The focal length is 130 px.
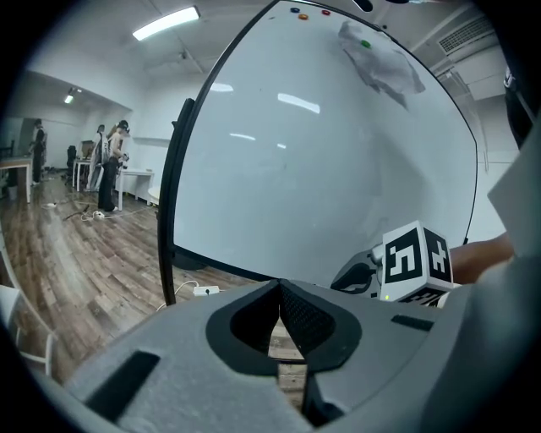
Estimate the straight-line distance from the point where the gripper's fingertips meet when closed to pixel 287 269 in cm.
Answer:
16.0

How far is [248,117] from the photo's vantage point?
0.20 meters

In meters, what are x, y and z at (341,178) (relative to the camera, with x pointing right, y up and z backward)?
(0.127, 0.071, -0.216)

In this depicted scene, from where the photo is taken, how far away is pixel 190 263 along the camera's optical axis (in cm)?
116.9

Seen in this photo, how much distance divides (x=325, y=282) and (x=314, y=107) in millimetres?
363

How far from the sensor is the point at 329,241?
242 millimetres

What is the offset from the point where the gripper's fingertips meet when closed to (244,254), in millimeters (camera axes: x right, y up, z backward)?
(-67, -26, -141)

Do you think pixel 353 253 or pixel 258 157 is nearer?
pixel 258 157

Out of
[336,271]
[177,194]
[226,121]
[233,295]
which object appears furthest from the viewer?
[336,271]

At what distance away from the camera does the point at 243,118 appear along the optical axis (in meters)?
0.20

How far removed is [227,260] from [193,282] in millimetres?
1140

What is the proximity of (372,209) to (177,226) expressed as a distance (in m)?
0.42

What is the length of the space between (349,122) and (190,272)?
153.5 cm

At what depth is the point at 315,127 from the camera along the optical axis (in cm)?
19.8

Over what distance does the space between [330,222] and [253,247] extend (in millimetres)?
158

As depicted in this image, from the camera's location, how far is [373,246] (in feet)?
0.80

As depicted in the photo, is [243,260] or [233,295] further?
[243,260]

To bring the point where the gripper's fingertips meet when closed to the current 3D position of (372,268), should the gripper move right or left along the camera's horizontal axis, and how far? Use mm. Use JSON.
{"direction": "right", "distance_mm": 160}

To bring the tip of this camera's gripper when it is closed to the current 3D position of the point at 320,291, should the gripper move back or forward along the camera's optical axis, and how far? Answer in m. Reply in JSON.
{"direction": "back", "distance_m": 0.029}

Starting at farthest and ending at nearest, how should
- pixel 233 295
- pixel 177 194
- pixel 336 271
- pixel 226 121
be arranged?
pixel 336 271 > pixel 177 194 > pixel 226 121 > pixel 233 295

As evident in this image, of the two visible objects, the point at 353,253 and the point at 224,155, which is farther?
the point at 353,253

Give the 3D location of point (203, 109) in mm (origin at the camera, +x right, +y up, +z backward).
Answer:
(-138, 210, -189)

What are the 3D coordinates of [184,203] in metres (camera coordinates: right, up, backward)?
(-0.181, 0.026, -0.230)

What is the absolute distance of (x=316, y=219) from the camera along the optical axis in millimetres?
234

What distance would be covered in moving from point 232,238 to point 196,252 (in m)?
0.10

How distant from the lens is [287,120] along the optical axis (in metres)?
0.20

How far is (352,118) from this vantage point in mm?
191
